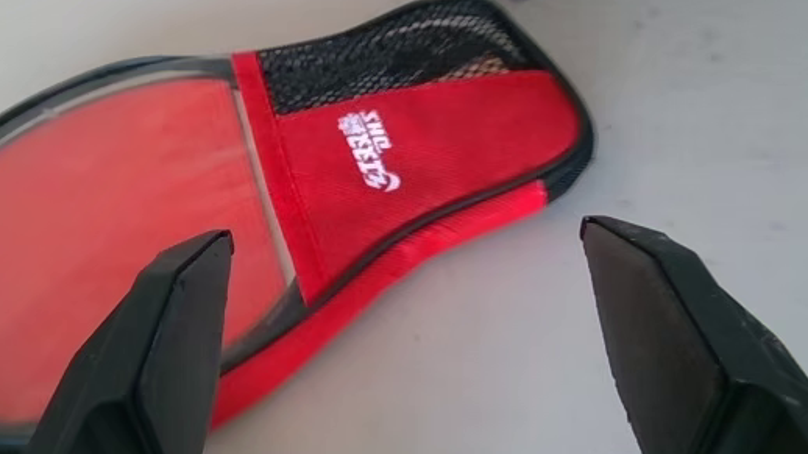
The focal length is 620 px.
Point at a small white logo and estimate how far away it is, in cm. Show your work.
Position in the image: (364, 130)
Edge pixels: (355, 159), (391, 142)
Span in pixels = sqrt((391 - 355)^2 + (159 - 142)^2) = 40 px
True span ≈ 1.6 cm
Distance from the camera = focal length * true span / span in pixels = 620 * 1.6 / 40 = 24.8 cm
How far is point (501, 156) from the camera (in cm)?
24.4
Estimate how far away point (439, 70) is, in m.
0.276
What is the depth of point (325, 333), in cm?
21.6
